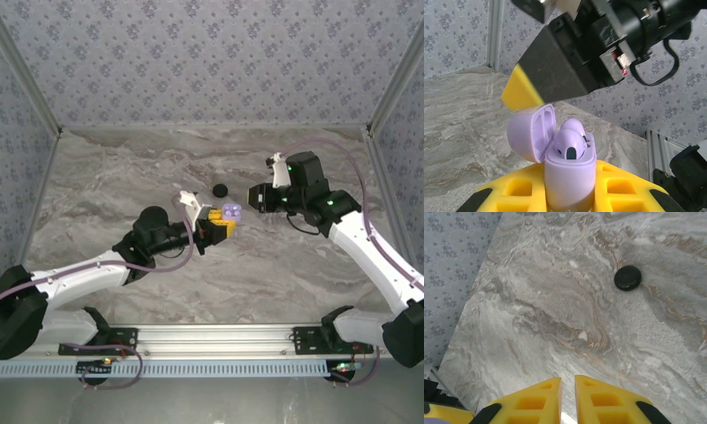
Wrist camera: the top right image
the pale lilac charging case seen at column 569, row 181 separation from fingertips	3.3 centimetres
